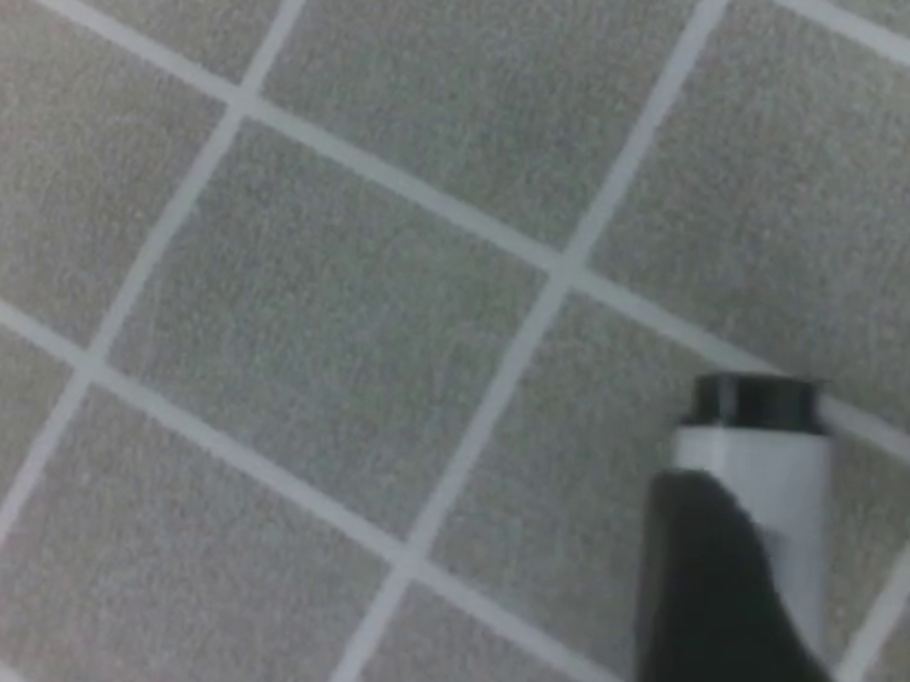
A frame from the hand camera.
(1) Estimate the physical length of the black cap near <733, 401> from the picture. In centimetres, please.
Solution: 1.3 centimetres
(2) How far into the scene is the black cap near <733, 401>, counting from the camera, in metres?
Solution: 0.143 metres
